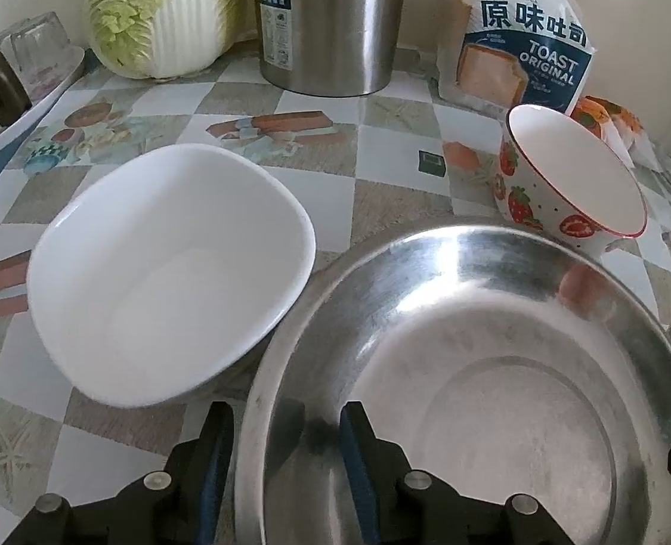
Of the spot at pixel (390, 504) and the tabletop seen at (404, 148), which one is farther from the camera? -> My answer is the tabletop seen at (404, 148).
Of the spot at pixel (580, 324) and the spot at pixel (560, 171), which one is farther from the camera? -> My answer is the spot at pixel (560, 171).
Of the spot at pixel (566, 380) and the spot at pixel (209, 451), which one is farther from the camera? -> My answer is the spot at pixel (566, 380).
